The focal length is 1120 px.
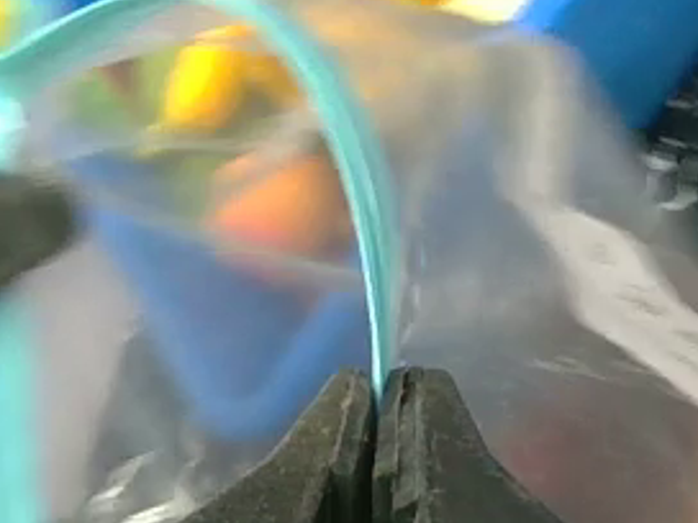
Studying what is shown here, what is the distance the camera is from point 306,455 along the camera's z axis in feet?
0.376

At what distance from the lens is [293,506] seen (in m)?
0.098

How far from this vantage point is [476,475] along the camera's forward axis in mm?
104

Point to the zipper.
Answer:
[355,149]

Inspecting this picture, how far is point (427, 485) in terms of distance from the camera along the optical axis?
0.338 feet

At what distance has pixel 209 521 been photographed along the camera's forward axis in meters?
0.095
